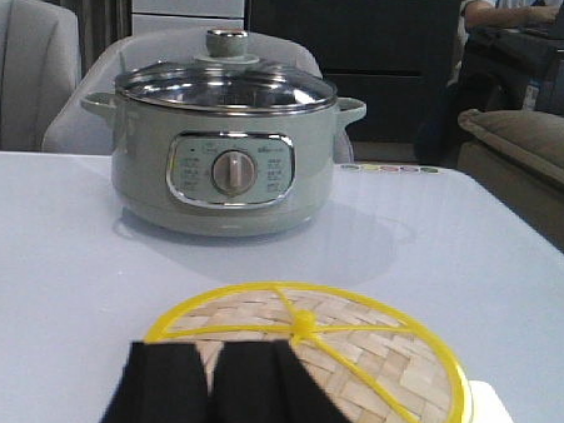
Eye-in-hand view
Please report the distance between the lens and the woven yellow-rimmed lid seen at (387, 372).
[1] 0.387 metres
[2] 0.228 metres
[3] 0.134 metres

1

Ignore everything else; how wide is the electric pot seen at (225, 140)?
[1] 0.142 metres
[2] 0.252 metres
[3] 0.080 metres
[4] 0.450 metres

2

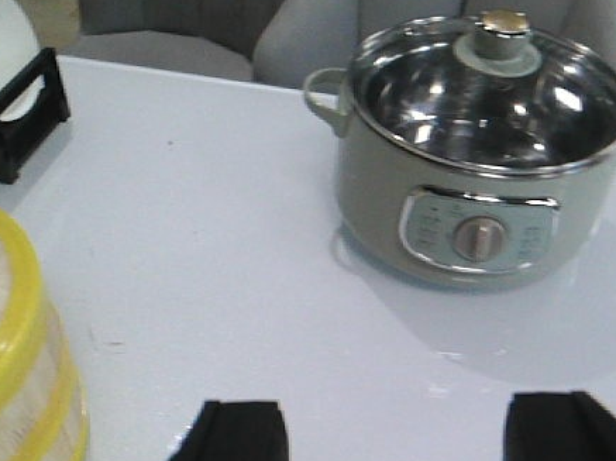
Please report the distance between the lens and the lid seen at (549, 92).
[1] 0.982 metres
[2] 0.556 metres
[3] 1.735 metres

2

